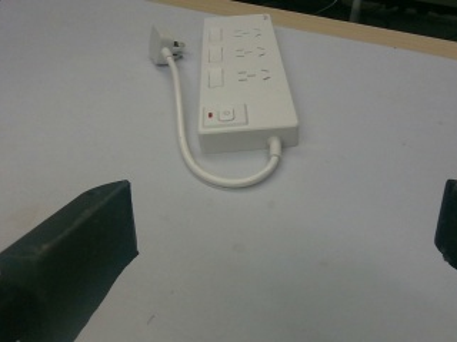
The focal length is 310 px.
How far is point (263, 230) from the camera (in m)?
0.226
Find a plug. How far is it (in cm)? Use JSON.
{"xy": [162, 42], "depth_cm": 34.5}
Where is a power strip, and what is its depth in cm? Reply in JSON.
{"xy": [246, 103], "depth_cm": 28.0}
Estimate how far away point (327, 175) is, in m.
0.256
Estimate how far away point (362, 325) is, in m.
0.184
